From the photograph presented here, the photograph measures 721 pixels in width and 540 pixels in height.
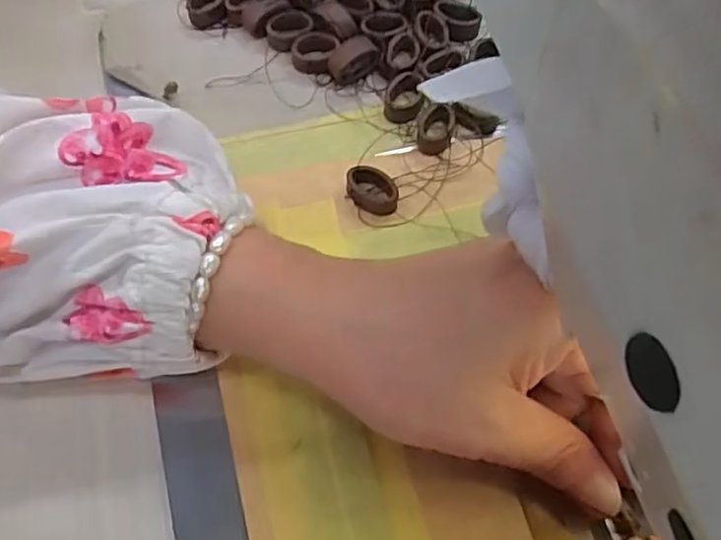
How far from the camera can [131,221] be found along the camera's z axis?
18.3 centimetres

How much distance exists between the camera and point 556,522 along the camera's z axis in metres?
0.211

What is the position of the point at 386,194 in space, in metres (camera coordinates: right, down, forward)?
(0.010, -0.029, 0.253)

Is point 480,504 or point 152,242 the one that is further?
point 480,504

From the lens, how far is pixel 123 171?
0.192m

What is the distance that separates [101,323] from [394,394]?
8.4cm

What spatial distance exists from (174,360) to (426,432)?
77 mm

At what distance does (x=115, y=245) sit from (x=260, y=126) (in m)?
0.109

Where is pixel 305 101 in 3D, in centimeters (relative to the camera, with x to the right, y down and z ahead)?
(-2.3, -7.1, 28.2)

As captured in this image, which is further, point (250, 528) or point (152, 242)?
point (250, 528)

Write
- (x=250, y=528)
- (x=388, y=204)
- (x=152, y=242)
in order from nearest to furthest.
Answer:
(x=152, y=242) → (x=250, y=528) → (x=388, y=204)

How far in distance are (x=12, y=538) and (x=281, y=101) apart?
18.7cm

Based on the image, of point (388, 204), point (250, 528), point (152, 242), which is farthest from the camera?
point (388, 204)

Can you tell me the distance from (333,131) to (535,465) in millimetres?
151

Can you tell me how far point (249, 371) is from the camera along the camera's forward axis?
9.06 inches

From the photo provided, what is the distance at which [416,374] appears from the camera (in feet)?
0.590

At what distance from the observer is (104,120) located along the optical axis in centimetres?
18.7

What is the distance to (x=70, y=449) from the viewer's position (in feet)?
0.724

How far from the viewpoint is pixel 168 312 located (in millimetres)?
185

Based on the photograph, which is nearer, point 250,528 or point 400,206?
point 250,528

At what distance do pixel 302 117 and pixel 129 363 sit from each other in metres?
0.129

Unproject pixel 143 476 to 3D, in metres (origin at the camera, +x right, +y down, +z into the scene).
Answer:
(-0.070, 0.067, 0.216)

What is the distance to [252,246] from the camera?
0.194m
